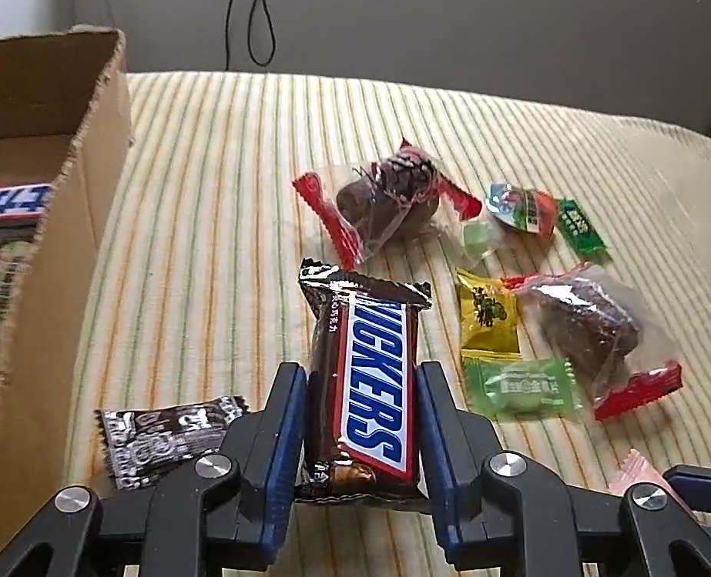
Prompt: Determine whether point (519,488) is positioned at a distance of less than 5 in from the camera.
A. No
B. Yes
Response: B

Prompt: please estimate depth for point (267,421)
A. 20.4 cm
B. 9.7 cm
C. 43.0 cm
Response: B

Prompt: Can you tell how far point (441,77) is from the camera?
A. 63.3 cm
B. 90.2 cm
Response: A

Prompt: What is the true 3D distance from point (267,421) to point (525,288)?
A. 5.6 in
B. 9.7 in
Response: A

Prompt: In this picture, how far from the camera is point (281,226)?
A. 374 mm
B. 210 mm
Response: B

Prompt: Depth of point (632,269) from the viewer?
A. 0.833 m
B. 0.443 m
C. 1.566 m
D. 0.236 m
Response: D

